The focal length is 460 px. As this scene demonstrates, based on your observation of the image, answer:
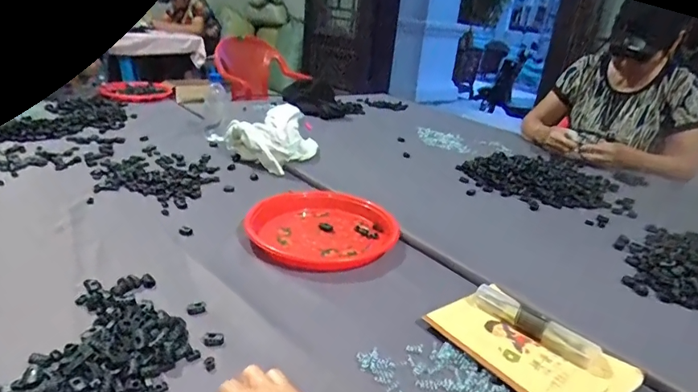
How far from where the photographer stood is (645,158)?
4.434 ft

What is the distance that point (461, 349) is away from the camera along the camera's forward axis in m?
0.539

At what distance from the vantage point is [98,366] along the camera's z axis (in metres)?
0.454

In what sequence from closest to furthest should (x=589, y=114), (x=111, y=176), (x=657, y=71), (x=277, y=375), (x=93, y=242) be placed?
(x=277, y=375) < (x=93, y=242) < (x=111, y=176) < (x=657, y=71) < (x=589, y=114)

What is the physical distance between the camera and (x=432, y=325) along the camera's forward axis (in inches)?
22.66

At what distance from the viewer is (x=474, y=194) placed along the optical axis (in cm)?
103.1

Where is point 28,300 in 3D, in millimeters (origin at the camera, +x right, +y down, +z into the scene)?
(-401, 130, 570)

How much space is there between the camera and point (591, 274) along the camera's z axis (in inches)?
41.81

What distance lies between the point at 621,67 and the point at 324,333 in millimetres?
1129

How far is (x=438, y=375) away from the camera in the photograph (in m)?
0.509

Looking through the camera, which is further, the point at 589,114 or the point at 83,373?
the point at 589,114

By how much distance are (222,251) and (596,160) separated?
3.486ft

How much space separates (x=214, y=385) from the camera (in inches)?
18.45

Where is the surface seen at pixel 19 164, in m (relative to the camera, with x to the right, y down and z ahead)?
(-0.713, -0.069, 0.987)

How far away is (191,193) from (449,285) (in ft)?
1.735

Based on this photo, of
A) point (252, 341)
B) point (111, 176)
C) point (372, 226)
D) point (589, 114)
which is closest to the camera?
point (252, 341)

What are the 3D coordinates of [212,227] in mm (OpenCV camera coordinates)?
(-244, 57, 816)

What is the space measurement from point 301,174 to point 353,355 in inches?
22.51

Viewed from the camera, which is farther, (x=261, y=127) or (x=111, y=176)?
(x=261, y=127)

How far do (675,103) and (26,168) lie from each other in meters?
1.708

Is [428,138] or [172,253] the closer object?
[172,253]

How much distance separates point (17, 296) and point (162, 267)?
17.2cm

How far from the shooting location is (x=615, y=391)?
0.500 metres
